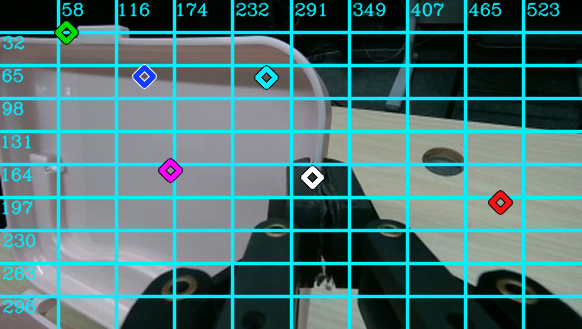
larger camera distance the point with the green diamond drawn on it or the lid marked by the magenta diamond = point with the green diamond drawn on it
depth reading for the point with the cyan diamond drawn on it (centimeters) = 13
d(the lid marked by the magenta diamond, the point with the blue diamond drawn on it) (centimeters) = 6
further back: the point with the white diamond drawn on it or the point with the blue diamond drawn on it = point with the blue diamond drawn on it
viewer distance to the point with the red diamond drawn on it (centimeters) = 32
